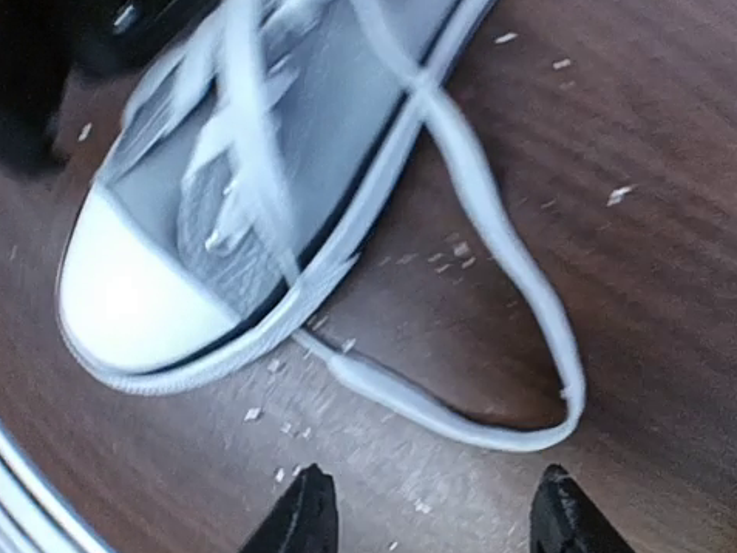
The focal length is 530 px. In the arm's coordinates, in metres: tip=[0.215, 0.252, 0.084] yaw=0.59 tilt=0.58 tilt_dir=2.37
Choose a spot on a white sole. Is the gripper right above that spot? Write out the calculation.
White sole: pixel (334, 260)
Spot straight below the gripper: (461, 409)
Gap right in the image ≈ -0.037 m
Gap up in the image ≈ 0.050 m
Image right, in the arm's axes = (cos(yaw), sin(yaw)) = (cos(0.59), sin(0.59)) = (0.831, 0.556)
Image up, in the arm's axes = (-sin(yaw), cos(yaw)) = (-0.556, 0.831)
Move = gap right · image right + gap up · image up = -0.037 · (0.831, 0.556) + 0.050 · (-0.556, 0.831) = (-0.059, 0.021) m
Target = tip + move = (0.215, 0.252) + (-0.059, 0.021) = (0.156, 0.273) m
Length of the move = √((-0.059)² + 0.021²) = 0.063 m
Lined up (within 0.02 m)? 0.063 ≥ 0.02, so no
